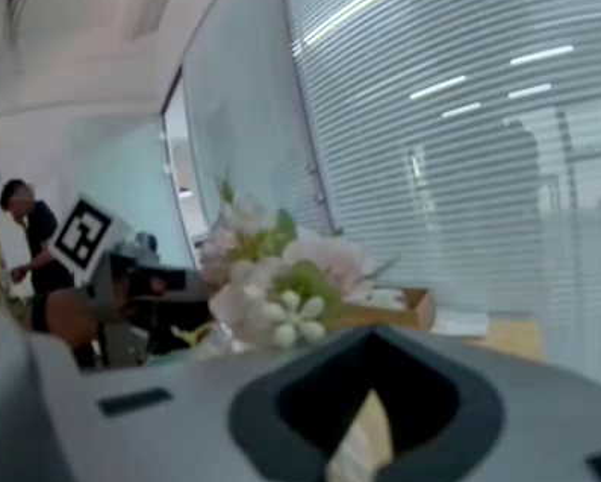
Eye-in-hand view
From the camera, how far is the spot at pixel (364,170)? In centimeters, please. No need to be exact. About 58cm
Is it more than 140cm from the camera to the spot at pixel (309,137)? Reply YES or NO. NO
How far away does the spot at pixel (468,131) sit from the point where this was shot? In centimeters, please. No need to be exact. About 35cm
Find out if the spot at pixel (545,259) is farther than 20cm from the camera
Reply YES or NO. YES
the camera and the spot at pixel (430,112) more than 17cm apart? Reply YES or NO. YES
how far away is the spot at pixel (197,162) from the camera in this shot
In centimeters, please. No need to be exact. About 149cm
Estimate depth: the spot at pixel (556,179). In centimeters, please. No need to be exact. About 24cm
